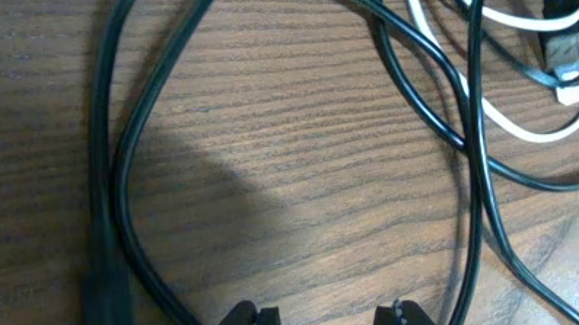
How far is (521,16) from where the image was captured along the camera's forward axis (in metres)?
0.223

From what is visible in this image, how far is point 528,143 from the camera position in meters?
0.202

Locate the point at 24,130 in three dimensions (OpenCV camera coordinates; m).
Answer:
(-0.063, -0.008, 0.118)

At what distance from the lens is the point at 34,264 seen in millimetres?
112

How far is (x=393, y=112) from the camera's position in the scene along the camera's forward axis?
171 mm

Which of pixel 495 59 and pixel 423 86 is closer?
pixel 423 86

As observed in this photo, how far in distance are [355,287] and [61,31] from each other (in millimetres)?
110

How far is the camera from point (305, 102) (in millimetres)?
155

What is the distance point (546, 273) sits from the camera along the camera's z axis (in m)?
0.187

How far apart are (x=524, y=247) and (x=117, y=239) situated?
15.3 cm

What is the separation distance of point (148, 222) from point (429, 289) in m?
0.095

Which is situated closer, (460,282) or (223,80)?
(223,80)

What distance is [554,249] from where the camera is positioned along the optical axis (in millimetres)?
194

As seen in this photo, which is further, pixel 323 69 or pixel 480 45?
pixel 480 45

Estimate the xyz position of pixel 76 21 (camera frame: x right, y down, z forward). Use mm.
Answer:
(-56, -37, 129)

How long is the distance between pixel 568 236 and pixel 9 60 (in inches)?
8.43

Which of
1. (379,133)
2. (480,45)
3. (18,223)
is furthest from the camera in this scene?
(480,45)

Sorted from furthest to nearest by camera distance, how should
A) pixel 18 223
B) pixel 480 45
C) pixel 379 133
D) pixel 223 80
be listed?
pixel 480 45, pixel 379 133, pixel 223 80, pixel 18 223

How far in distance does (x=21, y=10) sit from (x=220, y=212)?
0.072 metres

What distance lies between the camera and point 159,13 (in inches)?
5.52

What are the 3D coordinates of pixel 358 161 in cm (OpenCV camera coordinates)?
(2.3, -0.1, 15.9)

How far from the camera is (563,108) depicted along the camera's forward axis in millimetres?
220

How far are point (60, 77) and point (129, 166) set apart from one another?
0.028 meters
